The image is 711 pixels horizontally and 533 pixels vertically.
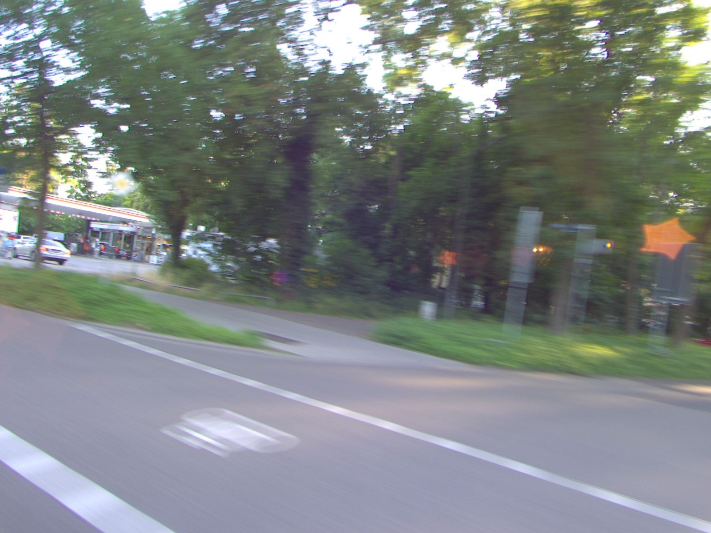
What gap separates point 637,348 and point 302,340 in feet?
41.5

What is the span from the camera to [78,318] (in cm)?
861

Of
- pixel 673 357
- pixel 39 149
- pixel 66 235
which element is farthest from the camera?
pixel 66 235

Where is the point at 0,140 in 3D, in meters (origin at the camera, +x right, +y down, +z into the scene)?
(-8.33, -2.83, 10.18)

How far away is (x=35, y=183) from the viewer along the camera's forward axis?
12.9m

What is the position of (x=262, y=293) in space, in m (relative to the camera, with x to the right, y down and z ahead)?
(-3.85, 1.10, 18.04)

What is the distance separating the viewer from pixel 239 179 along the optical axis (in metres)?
15.4

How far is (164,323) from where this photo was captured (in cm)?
866

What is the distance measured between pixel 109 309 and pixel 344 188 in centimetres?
2107

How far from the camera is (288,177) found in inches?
568

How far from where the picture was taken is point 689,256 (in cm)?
1504

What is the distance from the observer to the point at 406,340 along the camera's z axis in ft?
38.5

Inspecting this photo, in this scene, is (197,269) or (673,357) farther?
(197,269)

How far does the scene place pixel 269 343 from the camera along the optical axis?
29.6 feet

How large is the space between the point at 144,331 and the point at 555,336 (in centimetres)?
1095

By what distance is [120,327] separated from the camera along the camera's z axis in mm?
8469

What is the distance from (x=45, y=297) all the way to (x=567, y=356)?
12.8 metres

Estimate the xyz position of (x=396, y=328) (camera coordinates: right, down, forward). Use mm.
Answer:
(1123, 1662, 12140)

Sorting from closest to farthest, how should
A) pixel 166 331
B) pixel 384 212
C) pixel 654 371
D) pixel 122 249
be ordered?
1. pixel 166 331
2. pixel 654 371
3. pixel 384 212
4. pixel 122 249

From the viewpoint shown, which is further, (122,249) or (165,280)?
(122,249)

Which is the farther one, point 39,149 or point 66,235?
point 66,235

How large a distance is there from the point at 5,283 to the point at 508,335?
503 inches

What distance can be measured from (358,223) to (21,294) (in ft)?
64.8
